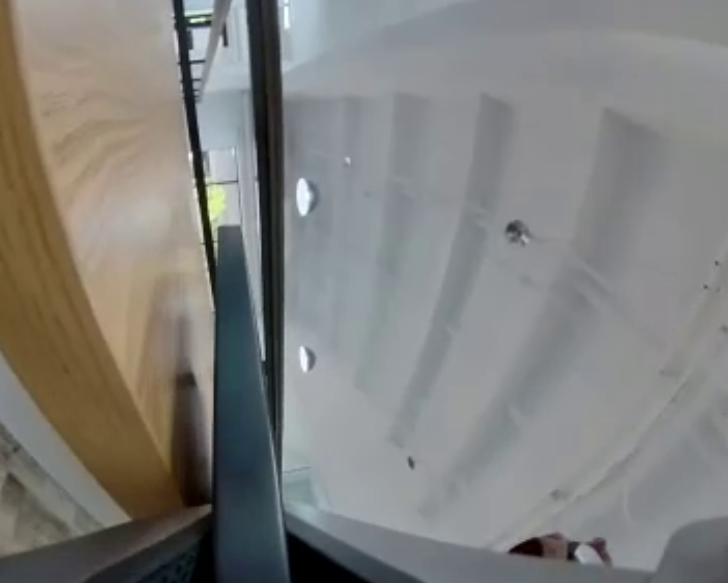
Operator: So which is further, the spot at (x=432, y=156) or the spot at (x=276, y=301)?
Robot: spot at (x=432, y=156)
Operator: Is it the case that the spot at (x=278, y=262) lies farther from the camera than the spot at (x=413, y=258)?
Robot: No.
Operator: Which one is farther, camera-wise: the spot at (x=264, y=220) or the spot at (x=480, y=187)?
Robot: spot at (x=480, y=187)
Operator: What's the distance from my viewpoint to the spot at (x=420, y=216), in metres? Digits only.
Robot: 4.58
